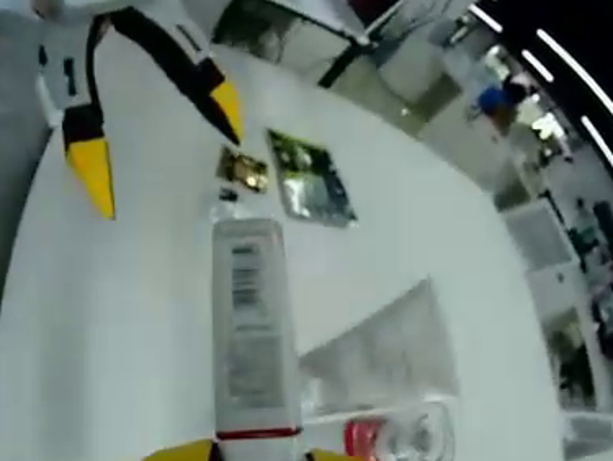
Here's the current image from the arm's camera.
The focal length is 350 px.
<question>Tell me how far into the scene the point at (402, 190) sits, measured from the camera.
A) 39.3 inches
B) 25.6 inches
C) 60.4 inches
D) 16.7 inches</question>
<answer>B</answer>
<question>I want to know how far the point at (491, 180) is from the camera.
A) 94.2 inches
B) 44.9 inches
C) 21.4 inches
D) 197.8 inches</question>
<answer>A</answer>
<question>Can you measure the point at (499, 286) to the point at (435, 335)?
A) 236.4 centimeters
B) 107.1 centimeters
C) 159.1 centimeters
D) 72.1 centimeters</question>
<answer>D</answer>
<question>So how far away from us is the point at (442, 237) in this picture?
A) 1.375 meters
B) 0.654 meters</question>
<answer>B</answer>
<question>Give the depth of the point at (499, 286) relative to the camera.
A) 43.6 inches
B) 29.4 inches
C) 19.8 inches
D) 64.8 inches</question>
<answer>B</answer>
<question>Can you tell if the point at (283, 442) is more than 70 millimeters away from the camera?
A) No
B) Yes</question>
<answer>B</answer>
